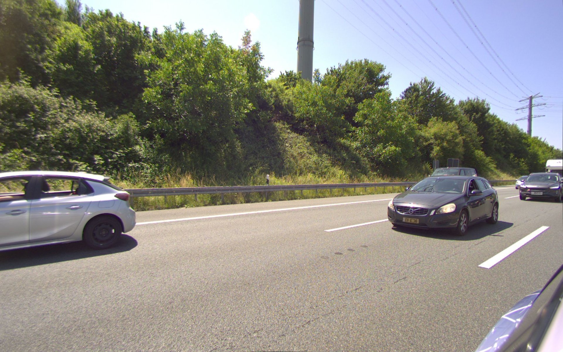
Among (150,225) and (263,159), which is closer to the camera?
(150,225)

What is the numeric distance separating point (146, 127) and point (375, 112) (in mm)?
22867

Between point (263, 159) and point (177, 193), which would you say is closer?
point (177, 193)

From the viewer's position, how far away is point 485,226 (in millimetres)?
8131

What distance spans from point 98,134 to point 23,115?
322 centimetres

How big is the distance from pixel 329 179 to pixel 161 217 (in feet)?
48.7

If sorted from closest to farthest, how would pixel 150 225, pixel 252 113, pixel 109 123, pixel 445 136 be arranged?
pixel 150 225 → pixel 109 123 → pixel 252 113 → pixel 445 136

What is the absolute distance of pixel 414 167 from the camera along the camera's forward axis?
35.3m

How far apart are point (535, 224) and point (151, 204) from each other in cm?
1315

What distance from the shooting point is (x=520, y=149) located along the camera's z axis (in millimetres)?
78481

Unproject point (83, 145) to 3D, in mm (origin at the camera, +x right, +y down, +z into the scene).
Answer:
(-8864, -1183, 13284)

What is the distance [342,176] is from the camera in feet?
68.2

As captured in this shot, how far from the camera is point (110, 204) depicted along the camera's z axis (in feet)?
18.4

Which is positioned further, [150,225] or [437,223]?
[150,225]

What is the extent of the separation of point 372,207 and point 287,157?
1058 cm

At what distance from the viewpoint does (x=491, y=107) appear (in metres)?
65.8

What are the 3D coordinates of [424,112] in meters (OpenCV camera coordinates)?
(25.85, -10.13, 51.24)

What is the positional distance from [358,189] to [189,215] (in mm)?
14572

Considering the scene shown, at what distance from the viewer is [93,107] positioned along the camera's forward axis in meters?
17.2

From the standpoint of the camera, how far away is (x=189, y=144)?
1962 cm

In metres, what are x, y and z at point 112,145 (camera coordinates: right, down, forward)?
(-8.27, -1.31, 14.53)

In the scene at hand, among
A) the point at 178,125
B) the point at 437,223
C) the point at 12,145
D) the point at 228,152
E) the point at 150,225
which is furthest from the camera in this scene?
the point at 228,152

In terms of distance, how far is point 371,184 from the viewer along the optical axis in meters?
21.9
